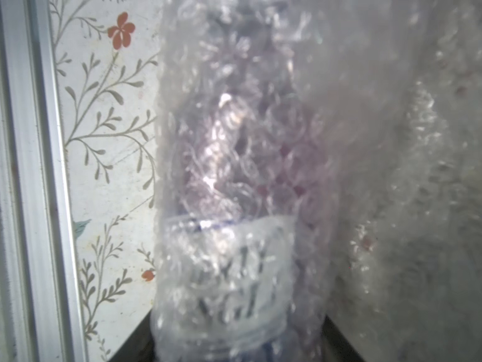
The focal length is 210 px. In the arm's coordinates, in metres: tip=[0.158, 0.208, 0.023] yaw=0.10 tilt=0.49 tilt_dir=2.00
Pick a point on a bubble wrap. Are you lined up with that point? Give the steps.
Bubble wrap: at (440, 299)
Going straight down, the gripper lands at: (246, 286)
Gap right in the image ≈ 0.090 m
Gap up in the image ≈ 0.003 m
Image right, in the arm's axes = (cos(yaw), sin(yaw)) = (cos(0.10), sin(0.10)) = (0.995, 0.100)
Image up, in the arm's axes = (-sin(yaw), cos(yaw)) = (-0.100, 0.995)
Move = gap right · image right + gap up · image up = 0.090 · (0.995, 0.100) + 0.003 · (-0.100, 0.995) = (0.089, 0.012) m
Goal = tip + move = (0.158, 0.208) + (0.089, 0.012) = (0.247, 0.220) m
Length of the move = √(0.089² + 0.012²) = 0.090 m
Lined up (within 0.02 m)? 0.090 ≥ 0.02, so no
